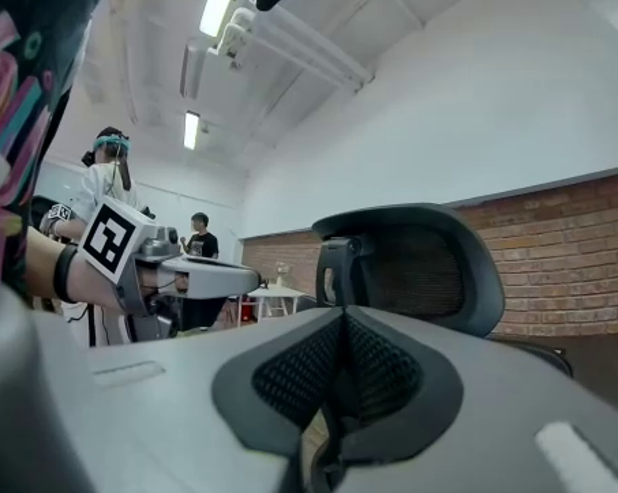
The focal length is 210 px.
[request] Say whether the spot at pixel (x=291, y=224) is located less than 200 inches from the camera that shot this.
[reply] Yes.
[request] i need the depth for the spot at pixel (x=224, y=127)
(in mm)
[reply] 3030
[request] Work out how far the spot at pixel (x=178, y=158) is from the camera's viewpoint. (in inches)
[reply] 156.1
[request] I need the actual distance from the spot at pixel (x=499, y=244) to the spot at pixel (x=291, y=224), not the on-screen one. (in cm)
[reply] 204.6
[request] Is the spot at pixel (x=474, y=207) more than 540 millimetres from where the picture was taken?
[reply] Yes.
